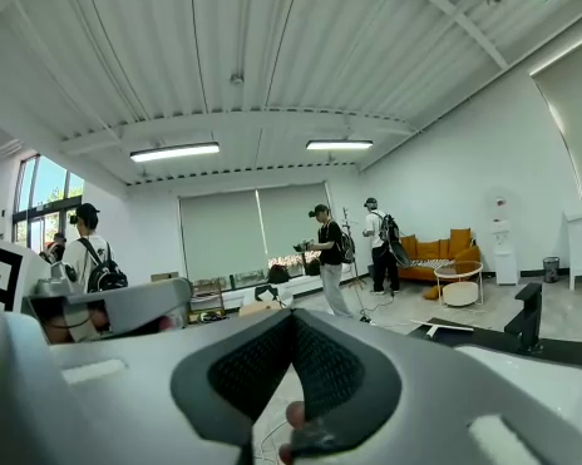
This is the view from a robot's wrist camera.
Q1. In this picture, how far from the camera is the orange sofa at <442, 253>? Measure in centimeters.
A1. Approximately 254.2 cm.

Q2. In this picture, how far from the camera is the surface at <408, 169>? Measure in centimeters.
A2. Approximately 308.0 cm.

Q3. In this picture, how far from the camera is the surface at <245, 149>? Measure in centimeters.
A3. Approximately 284.6 cm.

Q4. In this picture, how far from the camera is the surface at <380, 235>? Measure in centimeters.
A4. Approximately 278.7 cm.

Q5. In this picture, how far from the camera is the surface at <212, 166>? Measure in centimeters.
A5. Approximately 316.9 cm.

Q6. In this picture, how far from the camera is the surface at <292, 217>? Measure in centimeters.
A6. Approximately 411.2 cm.

